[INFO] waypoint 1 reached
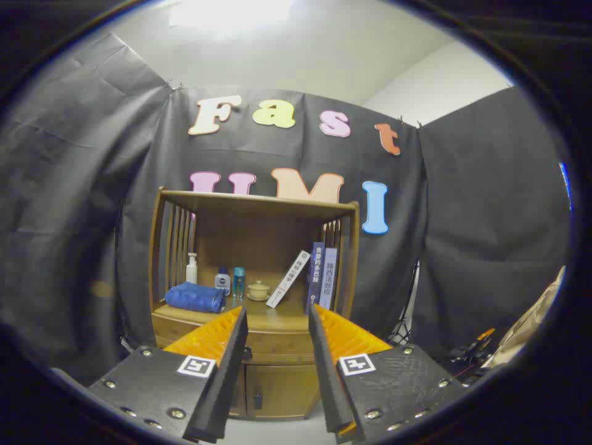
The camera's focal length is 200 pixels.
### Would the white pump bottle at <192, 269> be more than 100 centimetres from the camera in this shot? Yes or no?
No

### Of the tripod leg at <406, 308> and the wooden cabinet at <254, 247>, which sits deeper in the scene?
tripod leg

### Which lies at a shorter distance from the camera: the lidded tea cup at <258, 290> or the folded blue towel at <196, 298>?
folded blue towel

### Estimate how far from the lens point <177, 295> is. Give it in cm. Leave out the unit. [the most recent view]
48.1

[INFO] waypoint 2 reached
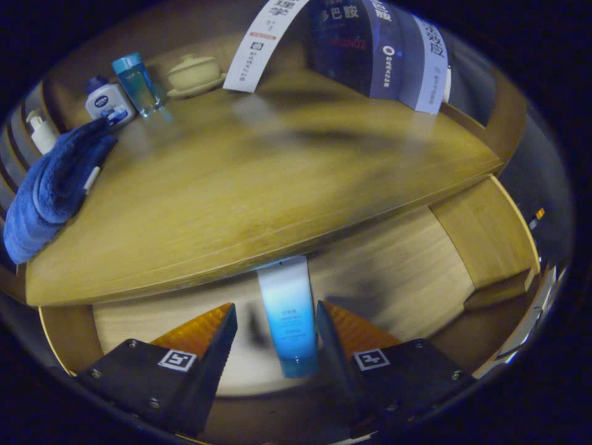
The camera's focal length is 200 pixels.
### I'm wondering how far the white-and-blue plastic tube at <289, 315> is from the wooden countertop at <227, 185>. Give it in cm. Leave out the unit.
12.2

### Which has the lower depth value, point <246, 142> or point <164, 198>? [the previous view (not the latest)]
point <164, 198>

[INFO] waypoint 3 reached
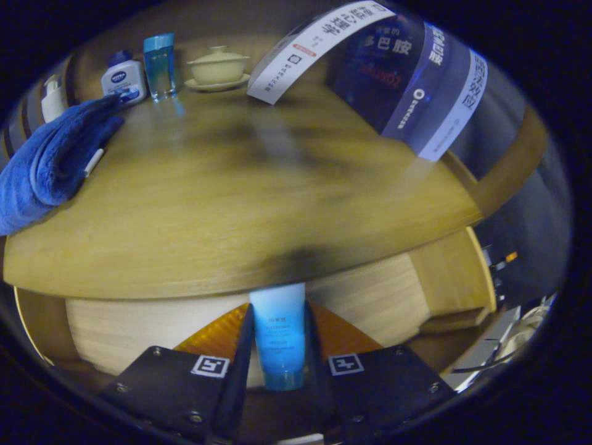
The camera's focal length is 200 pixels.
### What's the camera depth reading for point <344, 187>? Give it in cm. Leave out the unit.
12.3

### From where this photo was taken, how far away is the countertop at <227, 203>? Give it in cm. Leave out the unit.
10.2

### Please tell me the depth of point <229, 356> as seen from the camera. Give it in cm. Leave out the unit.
6.7

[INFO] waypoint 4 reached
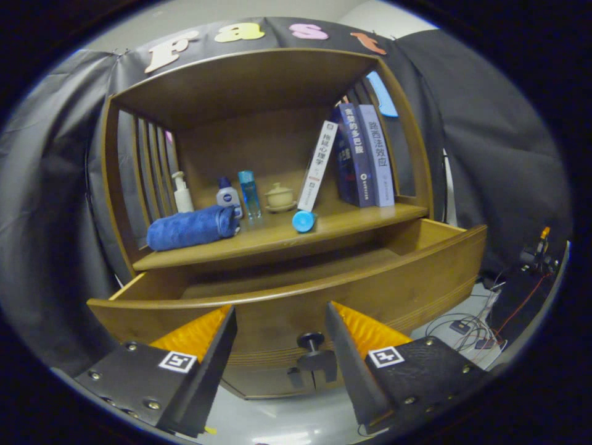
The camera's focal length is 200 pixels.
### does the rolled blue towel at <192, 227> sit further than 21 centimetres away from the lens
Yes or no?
Yes

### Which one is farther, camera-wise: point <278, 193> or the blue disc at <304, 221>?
point <278, 193>

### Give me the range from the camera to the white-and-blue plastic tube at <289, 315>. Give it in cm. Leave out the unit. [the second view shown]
14.6

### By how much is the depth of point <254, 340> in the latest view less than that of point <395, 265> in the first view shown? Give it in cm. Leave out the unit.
83.6

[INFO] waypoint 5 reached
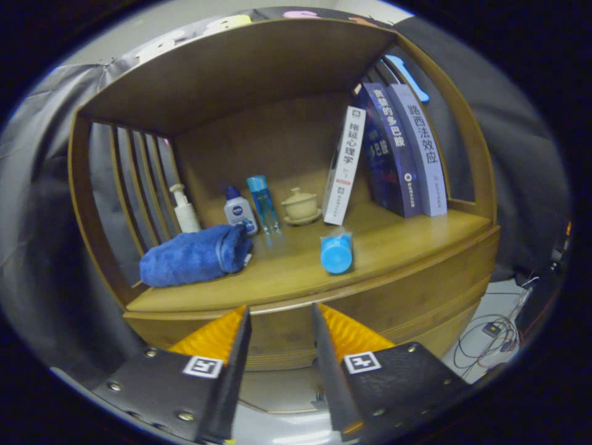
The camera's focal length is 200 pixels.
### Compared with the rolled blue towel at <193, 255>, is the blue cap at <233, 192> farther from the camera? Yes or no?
Yes

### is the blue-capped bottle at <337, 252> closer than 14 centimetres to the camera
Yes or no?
No

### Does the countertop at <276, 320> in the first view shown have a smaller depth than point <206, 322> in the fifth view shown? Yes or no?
No

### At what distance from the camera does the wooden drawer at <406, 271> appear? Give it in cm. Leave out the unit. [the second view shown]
17.7

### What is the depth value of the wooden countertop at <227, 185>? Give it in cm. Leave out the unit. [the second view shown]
9.3

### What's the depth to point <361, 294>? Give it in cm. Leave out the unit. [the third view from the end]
20.3

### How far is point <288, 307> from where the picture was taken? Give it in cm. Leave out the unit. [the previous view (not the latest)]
16.0

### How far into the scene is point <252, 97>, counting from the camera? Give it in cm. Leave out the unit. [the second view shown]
16.0

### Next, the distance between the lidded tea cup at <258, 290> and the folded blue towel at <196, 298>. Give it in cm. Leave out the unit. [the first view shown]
25.0

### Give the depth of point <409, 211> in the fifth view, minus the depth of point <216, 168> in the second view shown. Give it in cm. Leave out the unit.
19.2

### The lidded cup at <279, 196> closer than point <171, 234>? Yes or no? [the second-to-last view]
No

